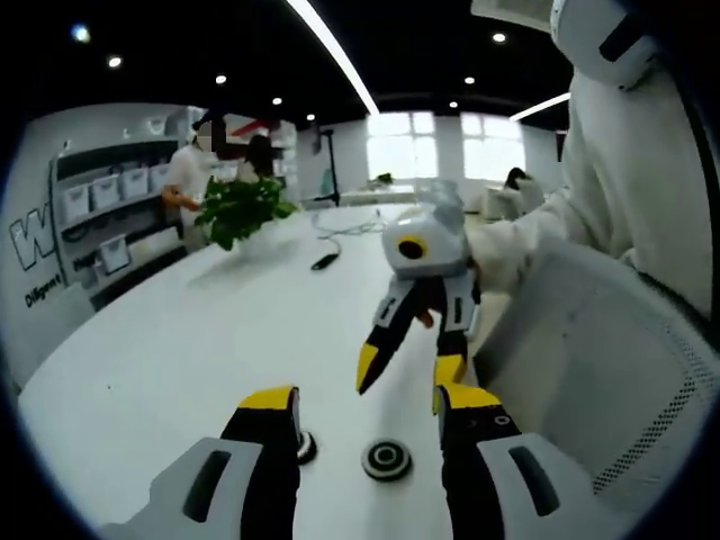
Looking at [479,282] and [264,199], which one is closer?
[479,282]

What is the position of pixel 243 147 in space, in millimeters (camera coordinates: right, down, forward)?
(-1792, -1885, 2810)

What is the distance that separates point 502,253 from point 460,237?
0.09 metres

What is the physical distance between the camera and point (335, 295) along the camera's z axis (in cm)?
49.5

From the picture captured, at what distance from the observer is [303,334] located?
1.231 feet

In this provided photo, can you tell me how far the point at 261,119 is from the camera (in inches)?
133.48

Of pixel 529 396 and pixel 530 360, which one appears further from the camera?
pixel 530 360

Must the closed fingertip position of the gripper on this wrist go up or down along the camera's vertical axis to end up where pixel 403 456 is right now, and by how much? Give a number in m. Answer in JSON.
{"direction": "down", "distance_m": 0.098}

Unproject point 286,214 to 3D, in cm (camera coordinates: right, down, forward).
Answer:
(-26.2, -20.5, 73.9)

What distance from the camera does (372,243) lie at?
0.83 m

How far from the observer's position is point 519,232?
25.9cm

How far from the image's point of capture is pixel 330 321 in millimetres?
408

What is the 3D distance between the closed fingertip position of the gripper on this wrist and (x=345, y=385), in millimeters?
177

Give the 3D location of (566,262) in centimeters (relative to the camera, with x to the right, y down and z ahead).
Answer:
(21.7, -1.5, 19.2)

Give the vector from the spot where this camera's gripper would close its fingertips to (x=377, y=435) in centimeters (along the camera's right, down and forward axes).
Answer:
(0.8, 10.2, 8.8)

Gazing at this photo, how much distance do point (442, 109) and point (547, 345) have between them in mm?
5812

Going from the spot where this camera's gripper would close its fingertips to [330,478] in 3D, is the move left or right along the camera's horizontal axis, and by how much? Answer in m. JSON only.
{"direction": "left", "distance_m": 0.036}

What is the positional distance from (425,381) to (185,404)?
325 millimetres

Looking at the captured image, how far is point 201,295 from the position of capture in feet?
1.79

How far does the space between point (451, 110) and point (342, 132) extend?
259.2cm

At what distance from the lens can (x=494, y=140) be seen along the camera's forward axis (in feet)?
13.97

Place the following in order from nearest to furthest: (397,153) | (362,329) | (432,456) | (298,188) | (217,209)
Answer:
1. (432,456)
2. (362,329)
3. (217,209)
4. (298,188)
5. (397,153)

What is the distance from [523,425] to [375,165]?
5.54 m

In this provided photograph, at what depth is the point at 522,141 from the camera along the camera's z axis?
4.04 metres

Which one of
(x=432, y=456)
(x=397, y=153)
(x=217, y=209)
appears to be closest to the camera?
(x=432, y=456)

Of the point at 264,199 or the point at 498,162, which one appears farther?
the point at 498,162

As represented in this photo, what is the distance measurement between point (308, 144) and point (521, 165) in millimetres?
4953
